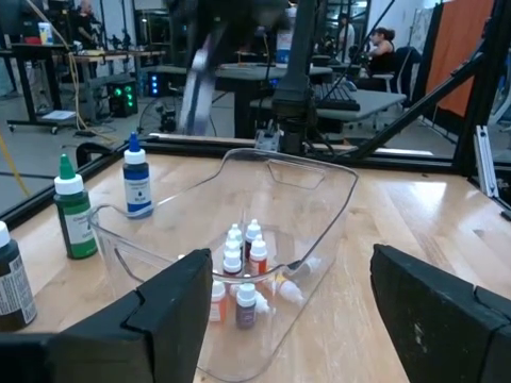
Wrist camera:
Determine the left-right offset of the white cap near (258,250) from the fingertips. Around 1.0 cm to the left.
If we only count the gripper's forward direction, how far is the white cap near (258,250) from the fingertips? Close to 21.9 cm.
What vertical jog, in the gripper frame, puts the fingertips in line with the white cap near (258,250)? You'd move 12.0 cm down.
